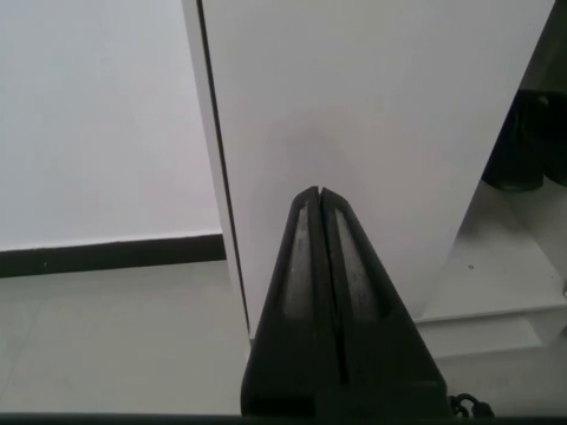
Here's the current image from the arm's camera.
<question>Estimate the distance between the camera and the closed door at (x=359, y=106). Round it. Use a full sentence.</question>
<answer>The distance from the camera to the closed door at (x=359, y=106) is 10 inches.</answer>
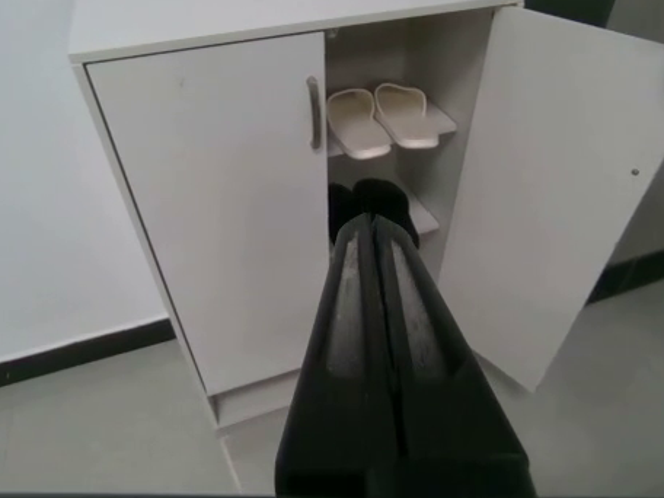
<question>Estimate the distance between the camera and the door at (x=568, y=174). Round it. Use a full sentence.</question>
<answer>The distance from the camera to the door at (x=568, y=174) is 21 inches.</answer>
